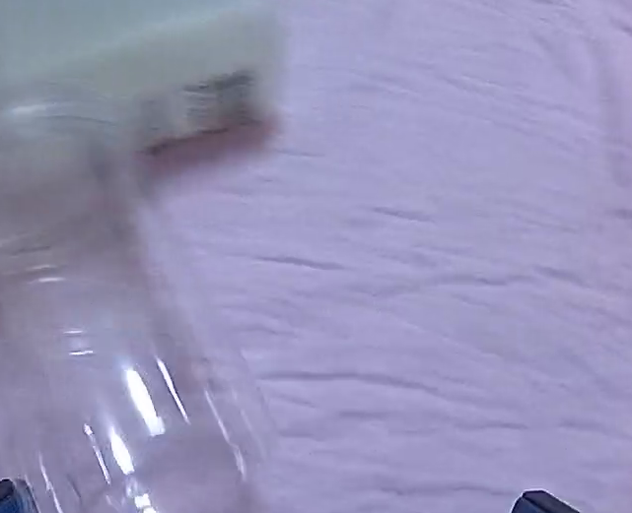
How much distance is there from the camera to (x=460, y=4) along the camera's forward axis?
0.238 meters

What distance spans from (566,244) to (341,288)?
2.47 inches

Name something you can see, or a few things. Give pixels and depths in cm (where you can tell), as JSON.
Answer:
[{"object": "cloth", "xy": [598, 140], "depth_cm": 20.9}, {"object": "clear plastic bottle", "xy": [96, 327]}]

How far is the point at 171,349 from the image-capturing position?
0.172 metres

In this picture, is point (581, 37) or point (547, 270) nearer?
point (547, 270)

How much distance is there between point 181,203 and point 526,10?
13.7 centimetres

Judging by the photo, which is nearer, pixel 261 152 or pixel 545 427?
pixel 545 427

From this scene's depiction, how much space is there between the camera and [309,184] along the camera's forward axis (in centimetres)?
19.8

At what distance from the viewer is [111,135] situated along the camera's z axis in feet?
0.585

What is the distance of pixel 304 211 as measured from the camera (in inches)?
7.62

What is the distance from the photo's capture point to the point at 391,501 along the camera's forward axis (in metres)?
0.155

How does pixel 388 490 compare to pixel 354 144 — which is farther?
pixel 354 144

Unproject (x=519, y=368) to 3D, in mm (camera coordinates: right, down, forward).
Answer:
(49, 27, 172)

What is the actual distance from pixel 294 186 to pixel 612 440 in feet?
0.345

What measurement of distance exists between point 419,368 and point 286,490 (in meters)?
0.043

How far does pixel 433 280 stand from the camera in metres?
0.184

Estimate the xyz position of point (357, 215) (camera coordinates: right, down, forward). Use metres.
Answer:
(0.011, -0.011, 0.193)

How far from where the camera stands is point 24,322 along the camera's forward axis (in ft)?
0.574
